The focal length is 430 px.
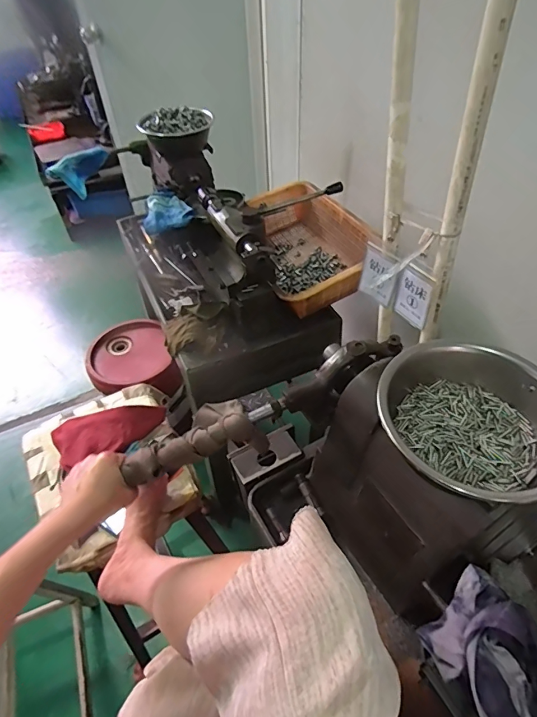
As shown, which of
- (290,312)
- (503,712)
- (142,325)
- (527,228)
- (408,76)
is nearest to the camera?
(503,712)

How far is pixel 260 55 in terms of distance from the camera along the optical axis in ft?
4.466

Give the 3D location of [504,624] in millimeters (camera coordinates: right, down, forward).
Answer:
(195, 220, 351)

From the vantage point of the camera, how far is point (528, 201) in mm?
749

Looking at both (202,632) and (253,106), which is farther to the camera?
(253,106)

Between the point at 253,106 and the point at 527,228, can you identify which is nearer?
the point at 527,228

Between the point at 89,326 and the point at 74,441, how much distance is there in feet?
5.083

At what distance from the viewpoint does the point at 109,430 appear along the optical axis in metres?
0.770

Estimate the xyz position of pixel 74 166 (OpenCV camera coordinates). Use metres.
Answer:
(-0.499, -0.492, 1.112)

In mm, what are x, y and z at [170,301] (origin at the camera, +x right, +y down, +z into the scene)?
(-243, -140, 1061)

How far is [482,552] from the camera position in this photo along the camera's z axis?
0.422 metres

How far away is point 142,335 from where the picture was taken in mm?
1472

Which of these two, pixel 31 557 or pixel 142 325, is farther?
pixel 142 325

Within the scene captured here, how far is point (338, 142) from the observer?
3.974ft

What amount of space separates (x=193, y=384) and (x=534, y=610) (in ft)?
2.194

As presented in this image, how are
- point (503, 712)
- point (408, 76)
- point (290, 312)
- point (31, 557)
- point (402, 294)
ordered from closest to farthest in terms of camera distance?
point (503, 712) < point (31, 557) < point (408, 76) < point (402, 294) < point (290, 312)

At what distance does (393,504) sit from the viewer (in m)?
0.514

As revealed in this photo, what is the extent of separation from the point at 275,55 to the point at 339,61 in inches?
12.79

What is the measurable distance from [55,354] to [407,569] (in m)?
2.039

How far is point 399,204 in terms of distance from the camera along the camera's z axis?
2.017ft

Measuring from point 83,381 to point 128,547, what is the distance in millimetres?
1384

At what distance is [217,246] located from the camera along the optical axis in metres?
0.980

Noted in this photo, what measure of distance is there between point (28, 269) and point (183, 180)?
6.475ft
